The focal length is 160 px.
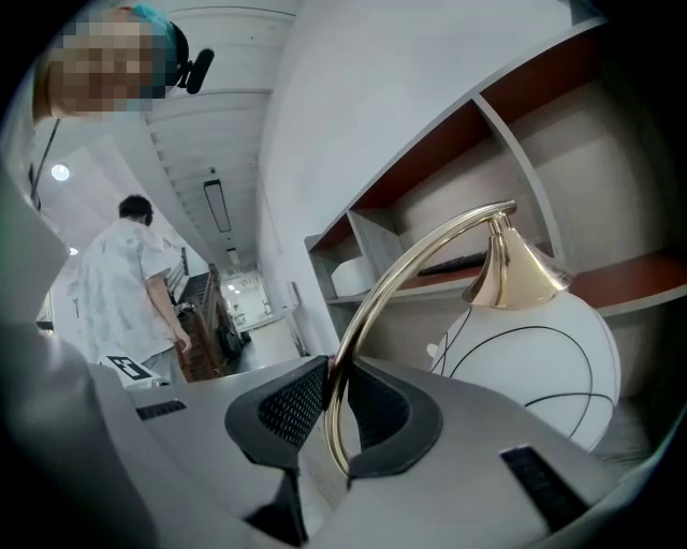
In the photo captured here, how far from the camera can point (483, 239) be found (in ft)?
0.848

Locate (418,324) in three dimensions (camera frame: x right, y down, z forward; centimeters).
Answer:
(22.2, 15.0, 44.5)

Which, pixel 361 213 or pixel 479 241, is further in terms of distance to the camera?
pixel 361 213

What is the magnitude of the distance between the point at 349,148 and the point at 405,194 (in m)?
0.288

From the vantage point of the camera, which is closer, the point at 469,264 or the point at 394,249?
the point at 469,264

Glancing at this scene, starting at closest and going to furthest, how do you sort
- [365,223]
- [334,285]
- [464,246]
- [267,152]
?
[464,246] → [365,223] → [334,285] → [267,152]

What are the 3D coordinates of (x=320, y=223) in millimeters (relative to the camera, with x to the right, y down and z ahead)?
(-113, -251, 782)

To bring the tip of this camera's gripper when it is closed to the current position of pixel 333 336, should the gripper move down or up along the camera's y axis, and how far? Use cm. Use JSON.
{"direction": "down", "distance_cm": 36.3}

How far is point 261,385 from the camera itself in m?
0.064

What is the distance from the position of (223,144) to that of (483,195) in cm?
233.2

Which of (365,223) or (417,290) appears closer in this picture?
(417,290)

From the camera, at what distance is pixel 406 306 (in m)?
0.467

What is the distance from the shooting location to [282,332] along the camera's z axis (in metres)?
1.165

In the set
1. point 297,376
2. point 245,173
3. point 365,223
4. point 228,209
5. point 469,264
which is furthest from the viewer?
point 228,209

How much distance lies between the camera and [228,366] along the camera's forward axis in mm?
2404

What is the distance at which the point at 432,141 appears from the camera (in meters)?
0.191

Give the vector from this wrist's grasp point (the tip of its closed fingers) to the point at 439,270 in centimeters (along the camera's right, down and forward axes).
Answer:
(20.0, -5.9, 19.0)

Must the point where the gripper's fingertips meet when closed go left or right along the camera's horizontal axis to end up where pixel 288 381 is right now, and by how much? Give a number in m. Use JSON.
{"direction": "left", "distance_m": 0.020}

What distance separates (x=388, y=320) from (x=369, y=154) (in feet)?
1.789

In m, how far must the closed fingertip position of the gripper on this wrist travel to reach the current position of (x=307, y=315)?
1.395

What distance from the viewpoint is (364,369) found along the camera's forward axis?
0.272 feet

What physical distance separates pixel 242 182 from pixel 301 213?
1912 mm

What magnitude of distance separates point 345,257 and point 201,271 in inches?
166.53

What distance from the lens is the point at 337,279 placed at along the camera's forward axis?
0.562m

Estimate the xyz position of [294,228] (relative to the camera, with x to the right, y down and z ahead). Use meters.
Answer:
(-0.346, -0.321, 1.107)

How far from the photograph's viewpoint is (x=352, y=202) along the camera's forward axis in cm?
35.0

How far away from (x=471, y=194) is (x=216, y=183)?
2.257 metres
